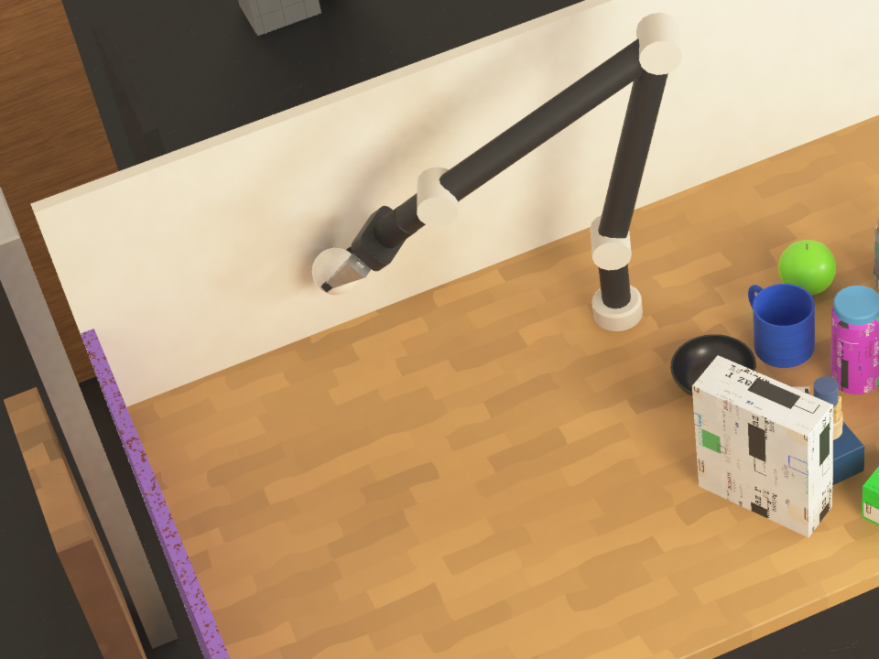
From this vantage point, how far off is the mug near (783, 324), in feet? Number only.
9.3
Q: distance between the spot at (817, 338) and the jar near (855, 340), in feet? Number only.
0.5
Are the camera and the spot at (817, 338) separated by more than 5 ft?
Yes
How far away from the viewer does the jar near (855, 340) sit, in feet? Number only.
8.7
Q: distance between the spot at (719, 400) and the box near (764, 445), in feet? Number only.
0.3
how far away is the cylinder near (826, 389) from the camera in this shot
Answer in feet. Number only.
8.4
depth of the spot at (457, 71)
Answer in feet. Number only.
9.0
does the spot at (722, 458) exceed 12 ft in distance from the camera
No
